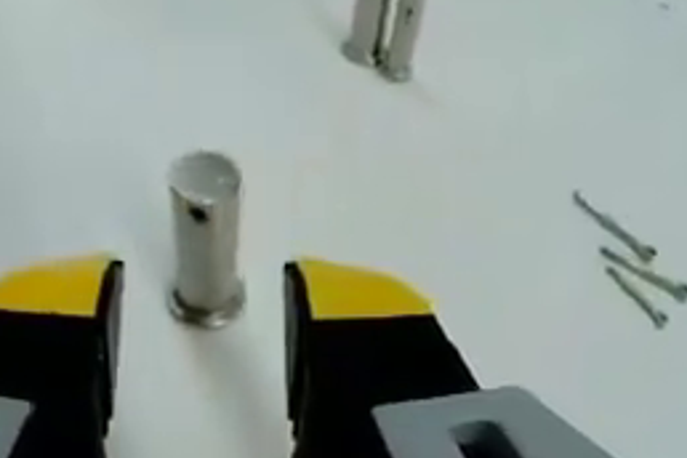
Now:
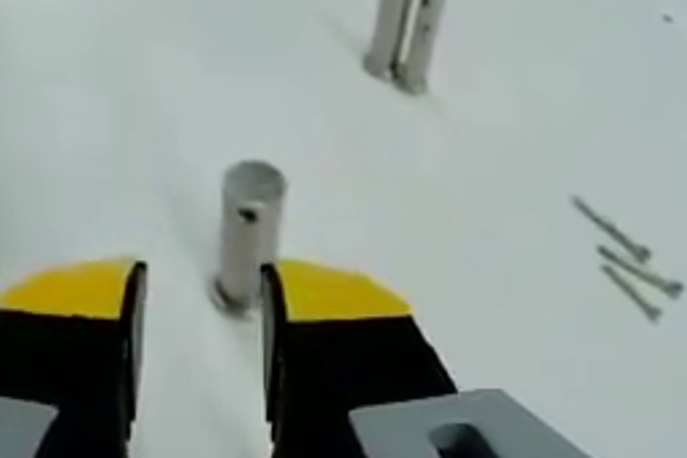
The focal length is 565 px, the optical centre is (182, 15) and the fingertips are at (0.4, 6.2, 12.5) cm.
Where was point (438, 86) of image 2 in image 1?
[422, 73]
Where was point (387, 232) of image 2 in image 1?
[372, 226]
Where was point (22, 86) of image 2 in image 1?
out of view
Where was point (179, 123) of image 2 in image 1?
[146, 117]
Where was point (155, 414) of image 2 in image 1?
[132, 411]
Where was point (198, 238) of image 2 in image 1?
[155, 236]
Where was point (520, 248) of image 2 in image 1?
[515, 248]
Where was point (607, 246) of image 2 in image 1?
[609, 246]
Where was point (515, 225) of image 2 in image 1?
[509, 222]
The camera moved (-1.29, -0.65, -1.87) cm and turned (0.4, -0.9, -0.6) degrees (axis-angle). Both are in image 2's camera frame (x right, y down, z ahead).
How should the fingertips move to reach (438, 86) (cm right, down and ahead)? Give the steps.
In image 1: (422, 73)
Lens distortion: too large to triangulate
Depth ~ 30.4 cm
Right of the camera ~ 14.9 cm
Down from the camera ~ 4.1 cm
From the fingertips = (right, down, depth) - fingertips = (14.9, 4.1, 30.4) - (0.4, 6.2, 12.5) = (14.5, -2.1, 17.9) cm
If I closed now, would that point be between the fingertips? no
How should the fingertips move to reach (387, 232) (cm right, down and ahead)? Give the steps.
In image 1: (372, 226)
Lens distortion: too large to triangulate
Depth ~ 21.7 cm
Right of the camera ~ 8.7 cm
Down from the camera ~ 9.3 cm
From the fingertips = (right, down, depth) - fingertips = (8.7, 9.3, 21.7) - (0.4, 6.2, 12.5) = (8.3, 3.1, 9.2) cm
If I closed now, would that point be between the fingertips? no
